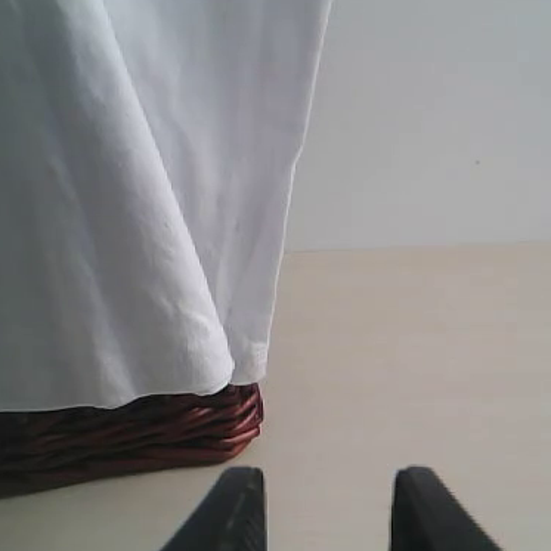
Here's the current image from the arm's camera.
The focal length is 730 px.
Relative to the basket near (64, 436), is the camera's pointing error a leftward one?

no

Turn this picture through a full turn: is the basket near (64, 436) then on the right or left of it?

left

